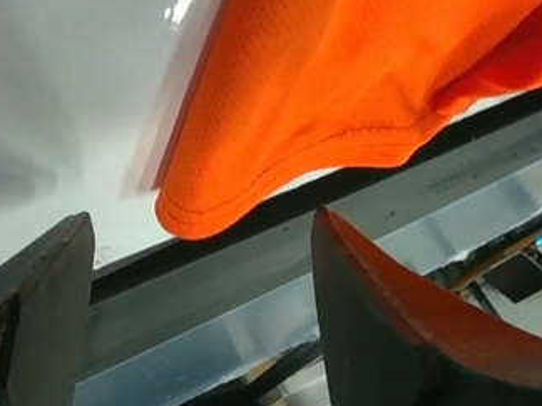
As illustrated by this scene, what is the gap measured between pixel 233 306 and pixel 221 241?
0.116 metres

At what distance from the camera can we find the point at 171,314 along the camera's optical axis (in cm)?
31.3

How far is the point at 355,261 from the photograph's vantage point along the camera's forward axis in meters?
0.114

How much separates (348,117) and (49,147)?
3.51 inches

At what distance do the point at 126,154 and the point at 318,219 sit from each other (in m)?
0.048

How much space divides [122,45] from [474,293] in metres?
4.053

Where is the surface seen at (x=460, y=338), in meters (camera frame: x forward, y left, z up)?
(0.083, -0.023, -0.016)

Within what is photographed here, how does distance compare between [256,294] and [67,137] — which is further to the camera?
[256,294]

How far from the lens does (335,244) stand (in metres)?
0.125

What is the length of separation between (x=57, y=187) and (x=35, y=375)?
62mm

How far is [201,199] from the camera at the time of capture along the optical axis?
0.165 meters

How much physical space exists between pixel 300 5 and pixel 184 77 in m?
0.034

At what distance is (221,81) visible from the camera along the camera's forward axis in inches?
5.12

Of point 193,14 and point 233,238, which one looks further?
point 233,238

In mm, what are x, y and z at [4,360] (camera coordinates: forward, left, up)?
(83, 34, -20)

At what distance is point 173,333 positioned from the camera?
0.357m

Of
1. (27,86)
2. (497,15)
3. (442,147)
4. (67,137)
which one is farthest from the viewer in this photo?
(442,147)

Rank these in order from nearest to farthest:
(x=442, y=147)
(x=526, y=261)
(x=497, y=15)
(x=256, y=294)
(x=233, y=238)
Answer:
(x=497, y=15)
(x=233, y=238)
(x=442, y=147)
(x=256, y=294)
(x=526, y=261)

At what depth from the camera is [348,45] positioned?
151 mm

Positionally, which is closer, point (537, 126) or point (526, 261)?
point (537, 126)

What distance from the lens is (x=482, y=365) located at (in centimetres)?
7.1

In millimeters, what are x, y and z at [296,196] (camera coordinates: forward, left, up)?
(286, -11, 3)

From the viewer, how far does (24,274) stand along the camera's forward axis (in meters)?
0.102
